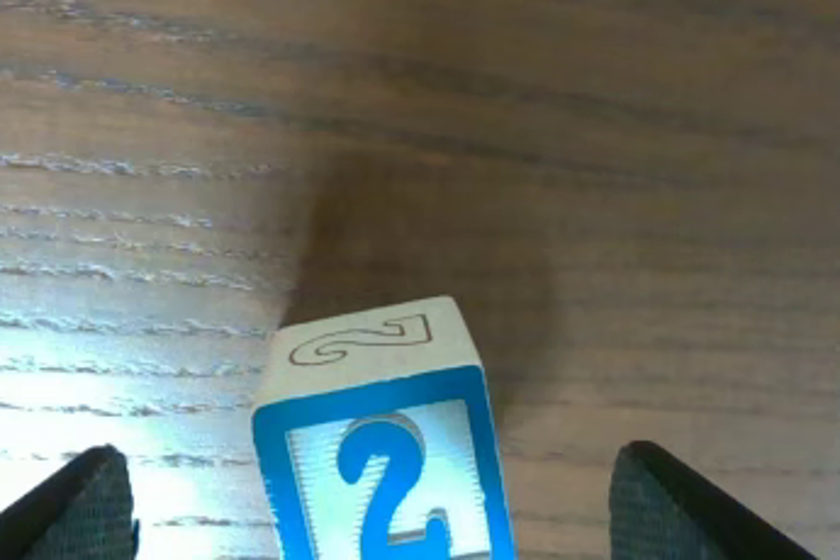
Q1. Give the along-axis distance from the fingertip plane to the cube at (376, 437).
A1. 6 millimetres.

